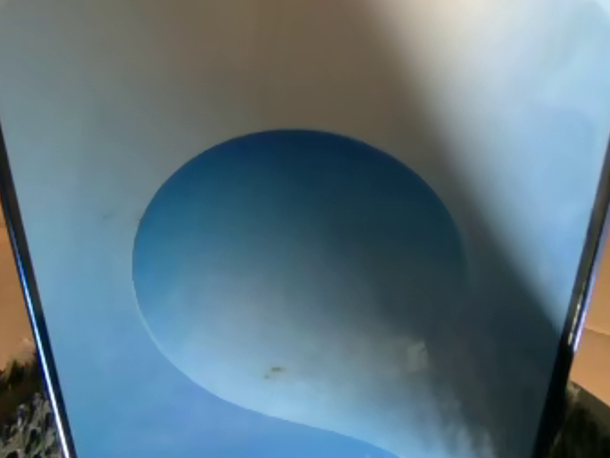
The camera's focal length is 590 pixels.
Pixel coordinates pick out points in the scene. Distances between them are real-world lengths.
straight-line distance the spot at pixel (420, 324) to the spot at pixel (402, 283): 0.7 centimeters.
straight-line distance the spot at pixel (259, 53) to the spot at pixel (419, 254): 3.2 centimeters.
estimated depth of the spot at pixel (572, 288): 7.7 centimeters.
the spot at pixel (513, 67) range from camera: 6.6 centimeters.
